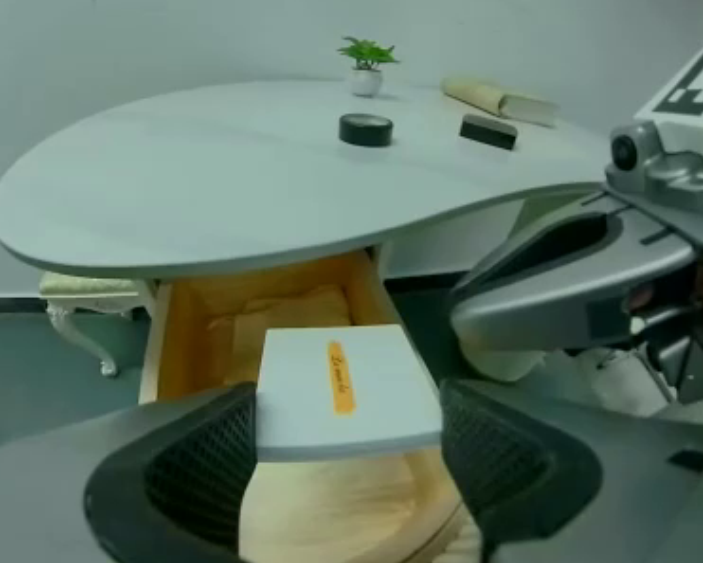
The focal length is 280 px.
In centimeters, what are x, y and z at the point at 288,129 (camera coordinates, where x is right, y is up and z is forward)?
(-6.2, 15.0, 25.4)

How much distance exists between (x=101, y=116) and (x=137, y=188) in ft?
1.056

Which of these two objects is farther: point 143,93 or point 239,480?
point 143,93

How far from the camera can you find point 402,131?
0.279 m

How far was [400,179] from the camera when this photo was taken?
0.190 m

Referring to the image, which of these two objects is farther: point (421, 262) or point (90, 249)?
point (421, 262)

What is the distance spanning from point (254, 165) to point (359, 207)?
90mm

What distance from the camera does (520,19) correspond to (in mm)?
512

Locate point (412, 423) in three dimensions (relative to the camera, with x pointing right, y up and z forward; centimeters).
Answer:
(2.1, -5.1, 9.7)

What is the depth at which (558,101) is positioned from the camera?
0.699 m

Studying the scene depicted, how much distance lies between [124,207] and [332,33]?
0.627 m

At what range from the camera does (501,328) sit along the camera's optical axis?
0.116m

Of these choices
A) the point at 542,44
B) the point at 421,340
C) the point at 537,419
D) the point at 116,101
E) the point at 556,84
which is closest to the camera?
the point at 537,419

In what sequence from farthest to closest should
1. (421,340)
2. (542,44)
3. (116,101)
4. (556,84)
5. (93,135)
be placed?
(421,340)
(556,84)
(542,44)
(116,101)
(93,135)

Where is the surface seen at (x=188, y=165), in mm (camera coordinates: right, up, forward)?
(-122, 84, 184)

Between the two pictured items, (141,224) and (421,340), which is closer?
(141,224)

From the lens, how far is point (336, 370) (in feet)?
0.365

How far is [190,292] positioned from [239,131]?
193mm

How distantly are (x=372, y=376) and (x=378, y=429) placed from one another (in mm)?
21

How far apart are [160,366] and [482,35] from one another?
92.3 centimetres

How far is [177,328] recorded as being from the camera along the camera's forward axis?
26.4 centimetres

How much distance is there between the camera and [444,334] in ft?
3.532

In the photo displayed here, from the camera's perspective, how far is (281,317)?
35.6 cm
